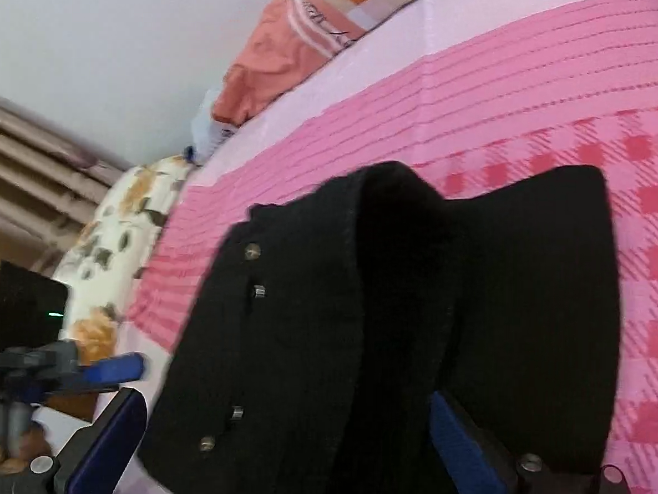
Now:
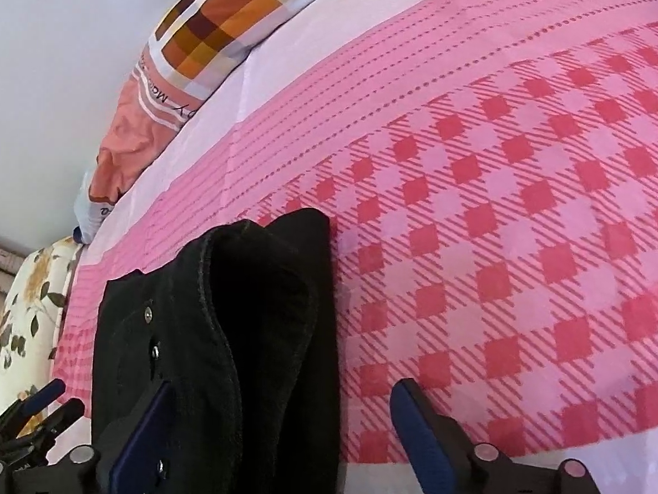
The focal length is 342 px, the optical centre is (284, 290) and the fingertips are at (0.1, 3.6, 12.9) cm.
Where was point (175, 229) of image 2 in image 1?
[335, 158]
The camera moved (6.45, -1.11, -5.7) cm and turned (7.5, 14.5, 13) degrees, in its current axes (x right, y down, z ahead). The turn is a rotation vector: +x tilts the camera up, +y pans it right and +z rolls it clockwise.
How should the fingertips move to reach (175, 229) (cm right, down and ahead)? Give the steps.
Same point in image 1: (335, 158)
Lens distortion: too large to triangulate
Estimated depth ~ 33.5 cm
Right of the camera ~ -11.1 cm
Down from the camera ~ -6.3 cm
From the fingertips = (right, down, depth) - fingertips = (-11.1, -6.3, 33.5) - (0.1, 3.6, 12.9) = (-11.2, -9.9, 20.6) cm
Between the fingers? no
